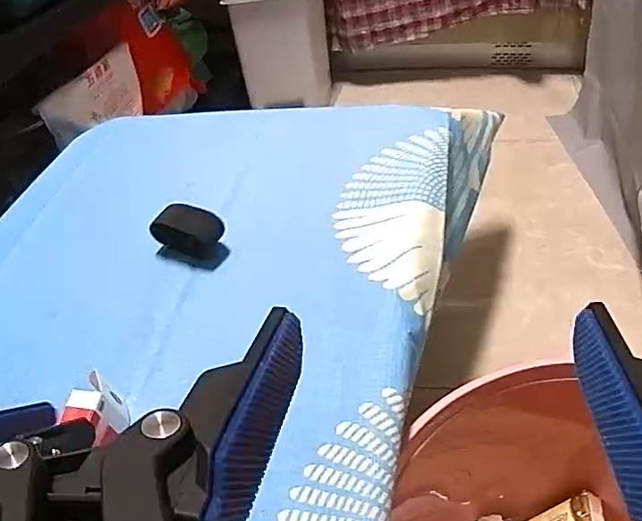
<question>What's the length of the vector from the white pedal bin at pixel (275, 28) to the pink bin at pixel (427, 446)?</question>
<answer>Approx. 37.3 inches.</answer>
<question>which one closer to camera, the pink bin at pixel (427, 446) or the surface at (71, 429)?</question>
<answer>The surface at (71, 429).</answer>
<question>Which of the surface at (9, 398) and the white pedal bin at pixel (275, 28) is at the front, depth-wise?</question>
<answer>The surface at (9, 398).</answer>
<question>Please identify which of the surface at (168, 462) and the surface at (591, 360) is nearest the camera.</question>
<answer>The surface at (168, 462).</answer>
<question>Say the depth of the surface at (634, 222).</question>
<answer>Approx. 30.4 inches.</answer>
<question>Less than 26 inches from the camera: is that where the surface at (0, 230) is? Return a boolean.</question>
<answer>True</answer>
<question>Estimate depth: the surface at (434, 237).</question>
<answer>Approx. 16.4 inches.</answer>
